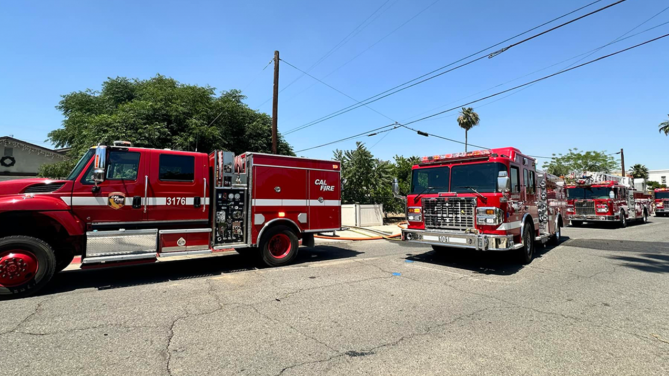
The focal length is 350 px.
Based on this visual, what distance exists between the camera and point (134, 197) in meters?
6.93

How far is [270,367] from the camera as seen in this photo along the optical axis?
3424 millimetres

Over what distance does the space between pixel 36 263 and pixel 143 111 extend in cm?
1400

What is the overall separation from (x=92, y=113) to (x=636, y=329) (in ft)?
96.3

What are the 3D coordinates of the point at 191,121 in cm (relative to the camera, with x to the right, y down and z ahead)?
(-801, -372, 1937)

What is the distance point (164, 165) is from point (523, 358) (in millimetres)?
6997

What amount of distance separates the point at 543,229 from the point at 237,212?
30.4 ft

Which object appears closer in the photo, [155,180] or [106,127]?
[155,180]

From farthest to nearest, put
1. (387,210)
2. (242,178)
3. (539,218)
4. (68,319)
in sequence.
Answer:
(387,210)
(539,218)
(242,178)
(68,319)

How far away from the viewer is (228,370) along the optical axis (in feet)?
11.0

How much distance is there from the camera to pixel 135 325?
4.53m

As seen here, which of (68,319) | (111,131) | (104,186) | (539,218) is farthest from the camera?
(111,131)

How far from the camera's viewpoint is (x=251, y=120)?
24.9 meters

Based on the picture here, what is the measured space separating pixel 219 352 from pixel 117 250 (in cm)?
395

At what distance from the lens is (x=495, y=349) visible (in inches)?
153

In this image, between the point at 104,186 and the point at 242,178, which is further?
the point at 242,178

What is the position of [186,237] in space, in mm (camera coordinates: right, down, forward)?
(-3100, 1034, 7298)

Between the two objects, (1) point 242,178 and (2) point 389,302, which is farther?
(1) point 242,178

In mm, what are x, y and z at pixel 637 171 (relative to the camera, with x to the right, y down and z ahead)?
(59172, -3303, 68133)

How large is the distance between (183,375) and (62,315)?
9.58 ft

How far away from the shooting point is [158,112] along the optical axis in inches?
745

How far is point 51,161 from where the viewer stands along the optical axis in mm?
23797

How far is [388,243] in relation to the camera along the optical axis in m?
13.3
